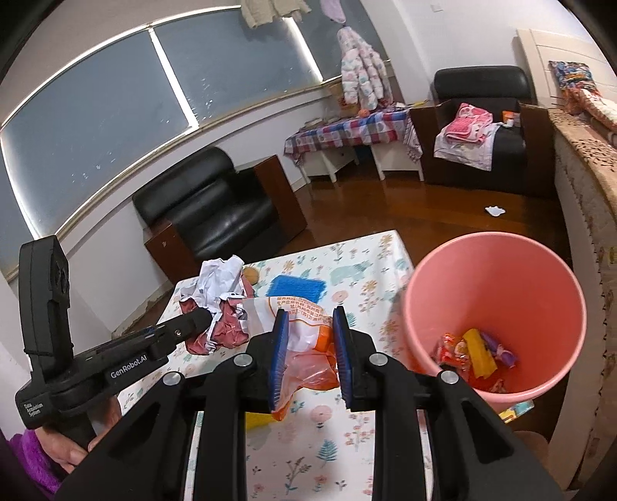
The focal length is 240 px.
### Depth check: which is nearer the camera, point x=350, y=254 or point x=328, y=107? Answer in a sentence.
When point x=350, y=254 and point x=328, y=107 are compared by distance to the camera, the closer is point x=350, y=254.

### How far away from the viewer does point x=400, y=164 sit? Answer in a sentence.
Point x=400, y=164 has a depth from the camera of 1.59 m.

### Would you say point x=306, y=182 or point x=427, y=102 is farther from the camera? Answer in a sentence.
Between point x=306, y=182 and point x=427, y=102, the one lying at greater depth is point x=306, y=182.

### What's the distance to point x=278, y=113 from the camera position? Answer in a sentence.
From the lens, point x=278, y=113 is about 2.00 m away.

### Please verify whether the lens is less than 0.8 m from point x=126, y=152. (Y/N)
N

